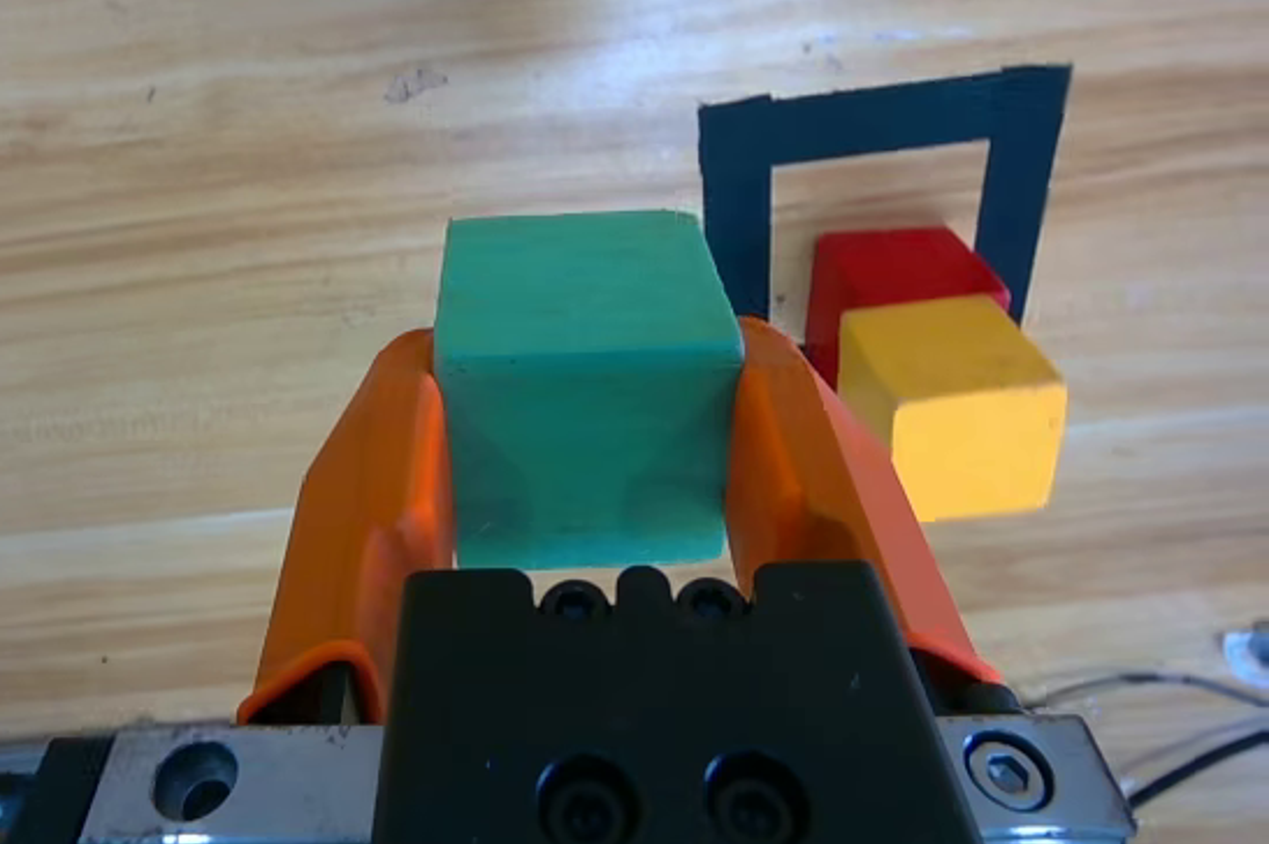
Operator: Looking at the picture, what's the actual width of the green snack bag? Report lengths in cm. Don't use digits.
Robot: not in this picture
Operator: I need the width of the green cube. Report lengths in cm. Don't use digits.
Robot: four centimetres
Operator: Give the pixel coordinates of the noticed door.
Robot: no noticed door in view
